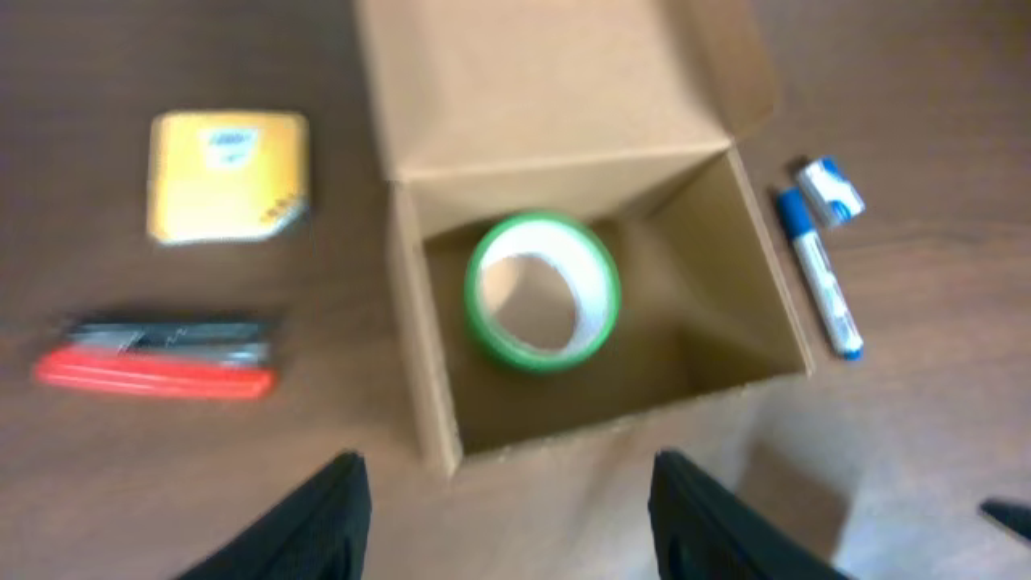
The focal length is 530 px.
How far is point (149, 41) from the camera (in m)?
0.331
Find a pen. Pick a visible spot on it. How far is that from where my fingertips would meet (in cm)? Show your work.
Where the fingertips would meet: pixel (511, 476), depth ≈ 9.5 cm
Pen: pixel (796, 219), depth ≈ 40.8 cm
Ahead = object depth - fingertip depth = 40.8 - 9.5 = 31.3 cm
Right of the fingertips ≈ 22.1 cm
Down from the fingertips ≈ -9.0 cm
Straight-line distance = sqrt(ahead^2 + right^2 + down^2) = sqrt(31.3^2 + 22.1^2 + (-9.0)^2) = 39.4 cm
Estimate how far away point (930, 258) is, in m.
0.449
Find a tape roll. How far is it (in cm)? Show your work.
Location: (542, 236)
Opposite edges: (542, 213), (542, 371)
Apparent size = 371 - 213 = 158 px
Actual size ≈ 9.2 cm
Distance = focal length * actual size / apparent size = 530 * 9.2 / 158 = 30.9 cm
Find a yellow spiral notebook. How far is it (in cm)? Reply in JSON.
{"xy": [227, 194], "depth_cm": 30.3}
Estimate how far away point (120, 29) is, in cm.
32.9
